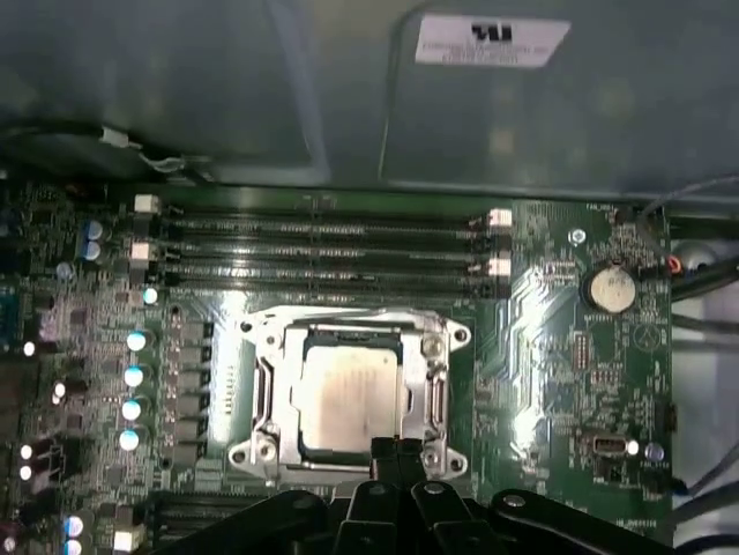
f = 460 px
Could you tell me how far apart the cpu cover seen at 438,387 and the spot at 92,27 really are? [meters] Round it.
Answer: roughly 0.17 meters
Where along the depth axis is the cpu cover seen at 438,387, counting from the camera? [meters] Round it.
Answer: roughly 0.19 meters
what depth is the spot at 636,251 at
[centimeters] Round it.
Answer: roughly 21 centimeters
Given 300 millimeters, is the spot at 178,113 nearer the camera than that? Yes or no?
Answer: yes
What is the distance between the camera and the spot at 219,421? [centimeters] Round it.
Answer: roughly 20 centimeters
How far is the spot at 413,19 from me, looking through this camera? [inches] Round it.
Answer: roughly 4 inches
